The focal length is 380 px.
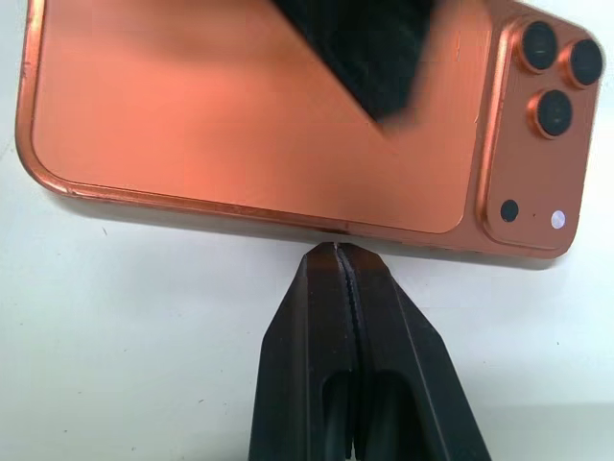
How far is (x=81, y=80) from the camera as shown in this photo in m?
0.079

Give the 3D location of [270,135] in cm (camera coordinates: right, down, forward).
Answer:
(-0.7, -2.2, 8.7)

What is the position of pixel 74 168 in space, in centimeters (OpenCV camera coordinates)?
(-4.8, -1.3, 8.0)

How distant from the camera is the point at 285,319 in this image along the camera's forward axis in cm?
6.7

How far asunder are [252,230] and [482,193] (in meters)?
0.066

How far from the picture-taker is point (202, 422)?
0.297 ft

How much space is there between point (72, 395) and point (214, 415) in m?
0.032

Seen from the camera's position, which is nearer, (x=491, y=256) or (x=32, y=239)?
(x=32, y=239)

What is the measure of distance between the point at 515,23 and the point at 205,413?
0.137 metres

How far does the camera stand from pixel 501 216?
11.1 cm

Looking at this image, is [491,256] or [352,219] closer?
[352,219]

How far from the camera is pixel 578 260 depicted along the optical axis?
0.458 feet

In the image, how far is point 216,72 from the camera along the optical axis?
0.275ft

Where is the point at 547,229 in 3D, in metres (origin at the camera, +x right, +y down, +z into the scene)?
(0.077, 0.000, 0.118)

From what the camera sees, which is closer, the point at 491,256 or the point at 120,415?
the point at 120,415

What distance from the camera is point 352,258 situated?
0.272 feet

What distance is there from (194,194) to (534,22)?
10.9 centimetres

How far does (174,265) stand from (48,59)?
5.2 cm

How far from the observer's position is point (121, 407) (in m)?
0.087

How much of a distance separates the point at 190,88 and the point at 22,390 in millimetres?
76

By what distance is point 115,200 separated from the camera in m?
0.083
